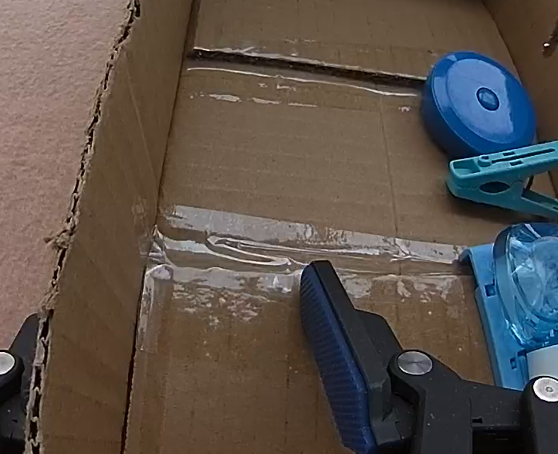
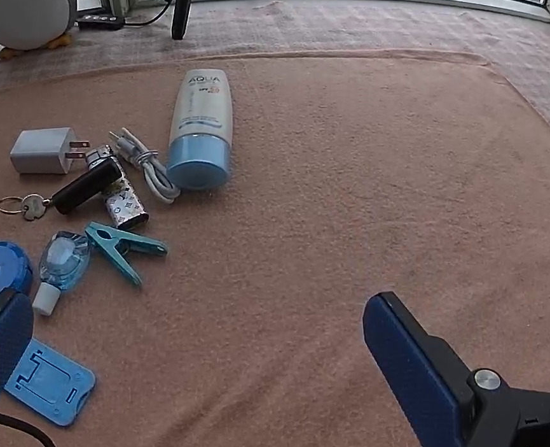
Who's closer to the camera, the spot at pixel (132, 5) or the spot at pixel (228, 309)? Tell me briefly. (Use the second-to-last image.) Should be the spot at pixel (132, 5).
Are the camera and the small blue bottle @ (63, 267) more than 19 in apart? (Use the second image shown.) nope
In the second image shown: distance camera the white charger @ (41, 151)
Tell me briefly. Looks like 10.0 in.
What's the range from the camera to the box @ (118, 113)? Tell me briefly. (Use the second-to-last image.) About 3.7 in.
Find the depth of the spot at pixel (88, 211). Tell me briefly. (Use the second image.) Depth: 9.9 in.
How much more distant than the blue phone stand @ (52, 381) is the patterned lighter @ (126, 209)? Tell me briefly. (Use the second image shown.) 2.7 in behind.
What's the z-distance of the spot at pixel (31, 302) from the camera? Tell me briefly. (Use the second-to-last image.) Looks like 4.9 in.
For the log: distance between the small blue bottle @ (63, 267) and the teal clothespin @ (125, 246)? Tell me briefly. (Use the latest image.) ~1.6 in
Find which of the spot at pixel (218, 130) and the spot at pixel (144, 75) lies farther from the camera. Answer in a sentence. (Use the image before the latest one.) The spot at pixel (218, 130) is further away.
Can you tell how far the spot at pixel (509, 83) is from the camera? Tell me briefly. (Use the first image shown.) Looks like 6.8 in.
